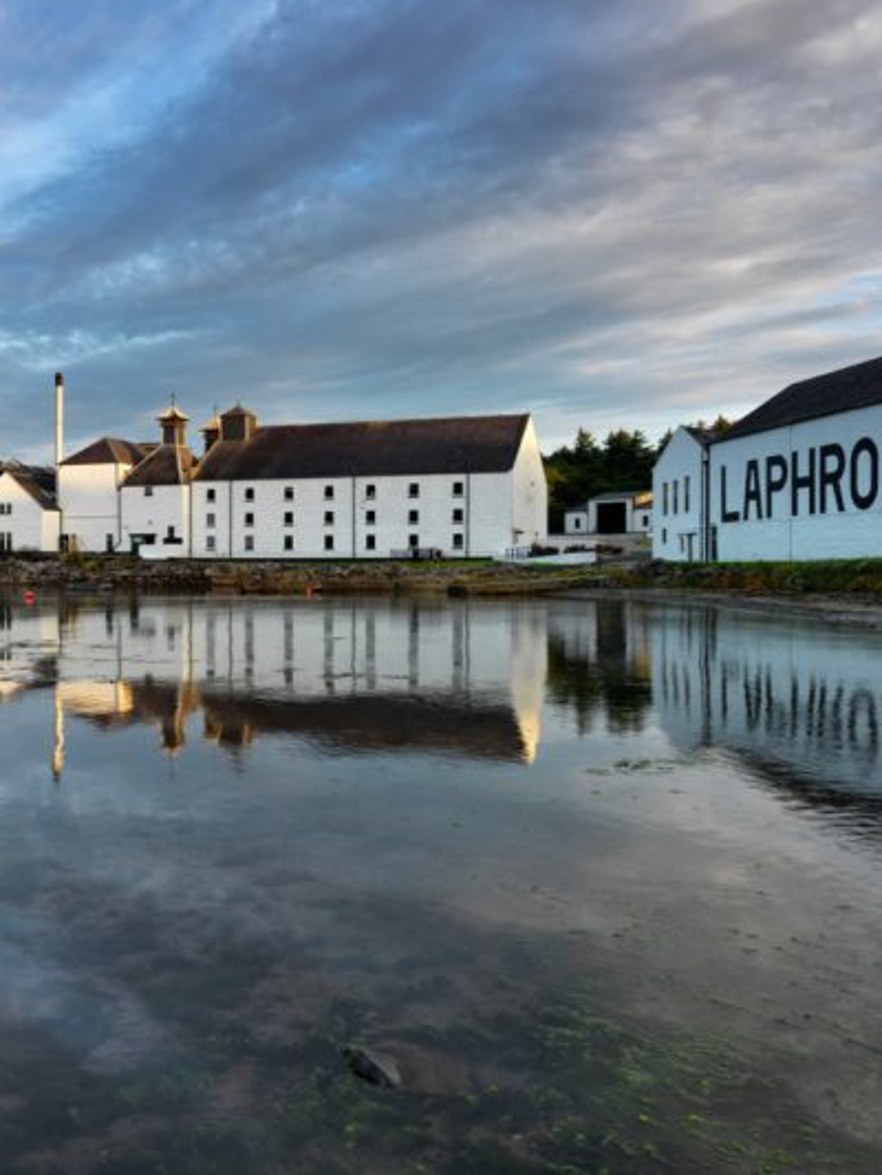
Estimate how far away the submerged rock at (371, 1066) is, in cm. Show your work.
Edges: (341, 1054), (402, 1079)
Real span ≈ 30.1 cm
Span in pixels = √((402 - 341)² + (1079 - 1054)²) = 66 px
Focal length ≈ 940 px
Distance = focal length · real span / span in pixels = 940 · 30.1 / 66 = 428.7 cm
